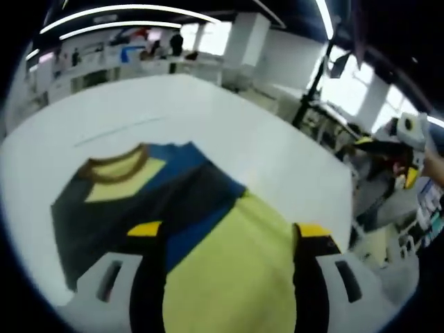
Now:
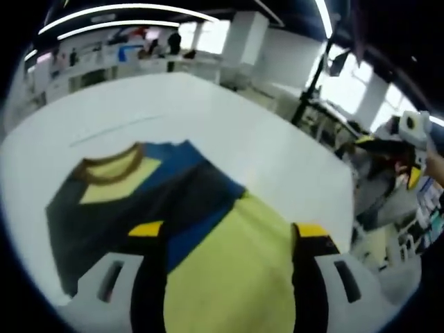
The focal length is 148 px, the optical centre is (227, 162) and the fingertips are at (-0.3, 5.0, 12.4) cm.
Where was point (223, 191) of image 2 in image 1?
[224, 190]
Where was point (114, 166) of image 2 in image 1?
[119, 166]
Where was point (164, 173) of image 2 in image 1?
[168, 173]
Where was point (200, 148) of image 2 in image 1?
[203, 149]
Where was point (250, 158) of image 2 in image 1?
[250, 159]
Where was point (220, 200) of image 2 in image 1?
[221, 199]
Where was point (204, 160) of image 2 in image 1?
[206, 161]
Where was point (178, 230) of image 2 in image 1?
[177, 230]
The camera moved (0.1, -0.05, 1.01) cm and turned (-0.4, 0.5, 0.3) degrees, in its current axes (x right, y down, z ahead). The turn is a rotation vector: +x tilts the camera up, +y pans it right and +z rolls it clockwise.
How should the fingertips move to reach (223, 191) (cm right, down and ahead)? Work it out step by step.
In image 1: (224, 190)
Lens distortion: small
Corrected for the turn = (224, 190) rotated by (0.4, -0.5, -0.3) degrees = (223, 189)
Shift in y = 189 - 191 = -2 px, too small to triangulate
Estimated depth: about 22.3 cm
Right of the camera = (x - centre x) * depth / focal length = (223 - 227) * 22.3 / 148 = -0.6 cm
Down from the camera = (y - centre y) * depth / focal length = (191 - 162) * 22.3 / 148 = 4.4 cm
From the fingertips = (right, down, depth) - fingertips = (-0.6, 4.4, 22.3) - (-0.3, 5.0, 12.4) = (-0.3, -0.6, 9.9) cm
Between the fingers? no
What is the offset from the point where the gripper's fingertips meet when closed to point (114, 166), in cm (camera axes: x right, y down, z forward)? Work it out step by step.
In image 1: (119, 166)
Lens distortion: too large to triangulate
Estimated depth: about 19.8 cm
Right of the camera: about -19.4 cm
Down from the camera: about 0.8 cm
From the fingertips = (right, down, depth) - fingertips = (-19.4, 0.8, 19.8) - (-0.3, 5.0, 12.4) = (-19.1, -4.2, 7.4) cm
Between the fingers? no
